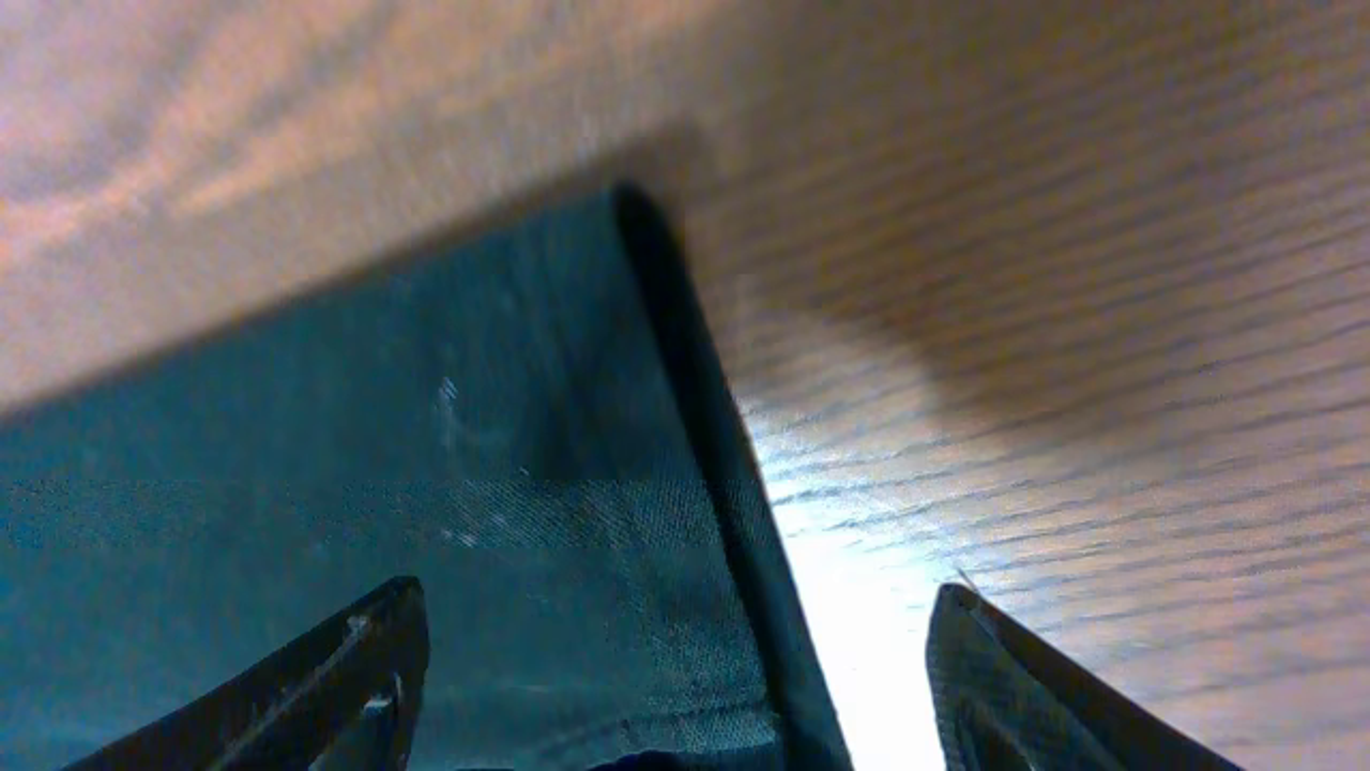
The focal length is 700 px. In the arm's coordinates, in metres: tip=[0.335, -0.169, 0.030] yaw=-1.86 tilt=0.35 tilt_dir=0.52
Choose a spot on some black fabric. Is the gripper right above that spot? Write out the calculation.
Black fabric: at (463, 429)
Where the gripper would land: (736, 521)
Gap right in the picture ~ -0.060 m
Gap up in the picture ~ 0.015 m
Picture right, in the arm's axes = (cos(yaw), sin(yaw)) = (cos(-1.86), sin(-1.86)) = (-0.285, -0.958)
Picture up, in the arm's axes = (-sin(yaw), cos(yaw)) = (0.958, -0.285)
Move = gap right * picture right + gap up * picture up = -0.060 * (-0.285, -0.958) + 0.015 * (0.958, -0.285) = (0.031, 0.053) m
Goal = tip + move = (0.335, -0.169) + (0.031, 0.053) = (0.366, -0.116) m
Length of the move = sqrt(0.031**2 + 0.053**2) = 0.061 m
Lined up (within 0.02 m)? 0.061 >= 0.02, so no
